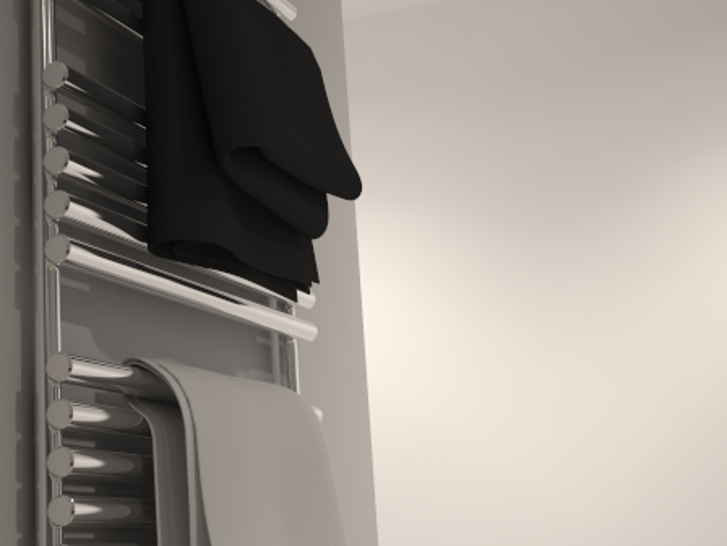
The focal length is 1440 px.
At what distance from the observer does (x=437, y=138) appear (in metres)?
3.22

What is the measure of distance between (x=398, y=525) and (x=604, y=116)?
98cm

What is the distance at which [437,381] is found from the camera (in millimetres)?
3118

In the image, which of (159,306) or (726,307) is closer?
(159,306)

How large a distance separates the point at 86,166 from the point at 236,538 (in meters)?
0.32

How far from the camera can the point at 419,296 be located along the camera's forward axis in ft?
10.4

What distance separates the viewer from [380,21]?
3318 mm

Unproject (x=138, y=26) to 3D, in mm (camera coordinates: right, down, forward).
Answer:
(-193, -213, 1255)

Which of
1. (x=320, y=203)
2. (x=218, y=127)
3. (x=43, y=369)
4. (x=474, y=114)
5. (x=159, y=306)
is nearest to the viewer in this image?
(x=43, y=369)

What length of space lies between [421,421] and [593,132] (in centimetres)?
73

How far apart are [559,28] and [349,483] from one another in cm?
173

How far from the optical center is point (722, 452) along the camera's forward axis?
2.87 metres

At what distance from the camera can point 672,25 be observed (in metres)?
3.06

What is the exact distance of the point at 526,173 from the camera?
10.2ft

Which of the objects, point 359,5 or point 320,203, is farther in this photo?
point 359,5

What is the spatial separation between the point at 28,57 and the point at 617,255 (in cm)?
202

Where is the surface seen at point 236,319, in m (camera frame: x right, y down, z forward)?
(-0.12, 0.04, 1.38)

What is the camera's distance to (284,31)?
139 centimetres

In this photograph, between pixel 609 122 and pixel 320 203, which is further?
pixel 609 122

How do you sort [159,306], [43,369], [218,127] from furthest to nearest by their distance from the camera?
[159,306]
[218,127]
[43,369]

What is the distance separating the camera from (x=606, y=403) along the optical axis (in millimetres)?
2974

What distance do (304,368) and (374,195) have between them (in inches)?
65.9

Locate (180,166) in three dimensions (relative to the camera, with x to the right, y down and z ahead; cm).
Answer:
(-15, -9, 120)
